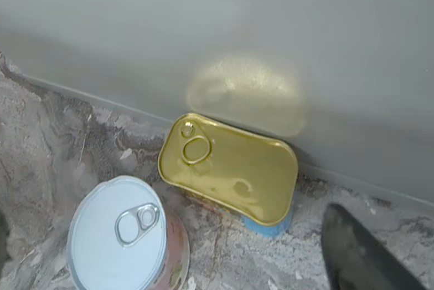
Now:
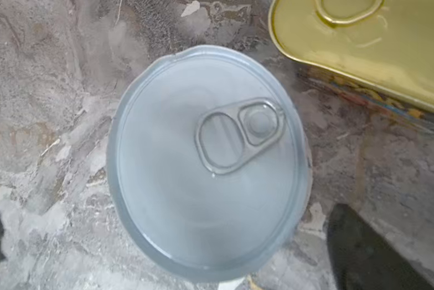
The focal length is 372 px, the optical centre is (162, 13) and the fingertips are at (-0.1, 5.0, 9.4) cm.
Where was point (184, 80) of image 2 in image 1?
[112, 196]
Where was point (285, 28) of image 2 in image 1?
[166, 165]
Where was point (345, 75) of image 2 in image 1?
[191, 190]
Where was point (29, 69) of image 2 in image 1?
[15, 199]
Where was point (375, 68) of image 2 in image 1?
[205, 186]
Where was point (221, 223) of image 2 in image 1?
[127, 273]
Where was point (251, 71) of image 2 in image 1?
[145, 189]
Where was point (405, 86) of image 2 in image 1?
[217, 195]
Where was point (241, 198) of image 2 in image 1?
[138, 258]
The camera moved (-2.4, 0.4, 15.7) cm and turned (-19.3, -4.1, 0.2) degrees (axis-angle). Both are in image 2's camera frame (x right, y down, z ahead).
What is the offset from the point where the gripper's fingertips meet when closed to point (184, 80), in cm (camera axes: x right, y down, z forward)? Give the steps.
In image 1: (112, 196)
Lens distortion: small
With the camera's turn undone = (112, 196) rotated by (19.3, 4.1, -0.2) degrees = (143, 57)
Disparity in x = 143 - 184 = -41 px
Pixels from centre = 143 - 162 = -19 px
Depth = (focal length * move right - pixels from centre * move ahead) / disparity = (372 * (-2.4) - (-19) * 15.7) / (-41) = (-892.8 - (-298.3)) / (-41) = -594.5 / (-41) = 14.5 cm
Right of the camera = (x - centre x) * depth / focal length = (184 - 162) * 14.5 / 372 = 0.9 cm
Down from the camera = (y - centre y) * depth / focal length = (80 - 13) * 14.5 / 372 = 2.6 cm
Offset = (right, down, depth) - fingertips = (0.9, 2.6, 14.5) - (-0.1, 5.0, 9.4) = (1.0, -2.4, 5.1) cm
Is that point where the fingertips would close? no
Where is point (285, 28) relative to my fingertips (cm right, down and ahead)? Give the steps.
In image 1: (166, 165)
Lens distortion: small
With the camera's turn undone = (166, 165) rotated by (19.3, 4.1, -0.2) degrees = (192, 32)
Disparity in x = 192 - 285 = -93 px
Pixels from centre = 192 - 162 = 30 px
Depth = (focal length * move right - pixels from centre * move ahead) / disparity = (372 * (-2.4) - 30 * 15.7) / (-93) = (-892.8 - 471) / (-93) = -1363.8 / (-93) = 14.7 cm
Right of the camera = (x - centre x) * depth / focal length = (285 - 162) * 14.7 / 372 = 4.9 cm
Down from the camera = (y - centre y) * depth / focal length = (28 - 13) * 14.7 / 372 = 0.6 cm
Offset = (right, down, depth) - fingertips = (4.9, 0.6, 14.7) - (-0.1, 5.0, 9.4) = (5.0, -4.4, 5.3) cm
Is that point where the fingertips would close? no
